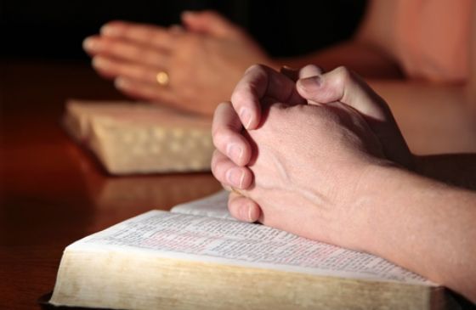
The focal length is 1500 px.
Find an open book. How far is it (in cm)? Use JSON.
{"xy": [227, 267], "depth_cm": 81.8}
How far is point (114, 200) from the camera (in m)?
1.11
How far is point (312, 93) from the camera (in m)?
0.98
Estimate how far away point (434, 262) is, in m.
0.82
